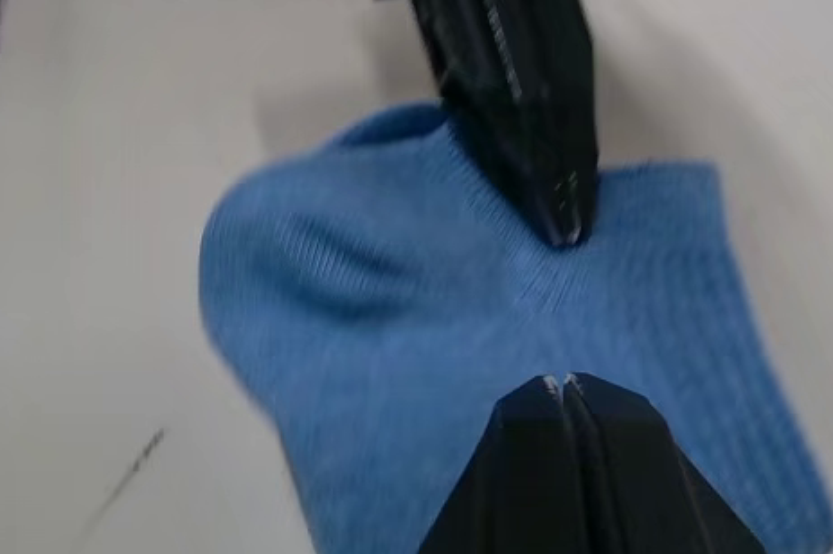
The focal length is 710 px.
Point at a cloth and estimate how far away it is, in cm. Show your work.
Position in the image: (384, 299)
Edge pixels: (285, 449), (742, 287)
Span in pixels = √((742 - 285)² + (449 - 287)²) = 485 px
True span ≈ 8.9 cm
Depth = focal length · true span / span in pixels = 710 · 8.9 / 485 = 13.0 cm
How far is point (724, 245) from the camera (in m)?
0.140
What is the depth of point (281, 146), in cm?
17.2
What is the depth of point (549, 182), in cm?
13.4
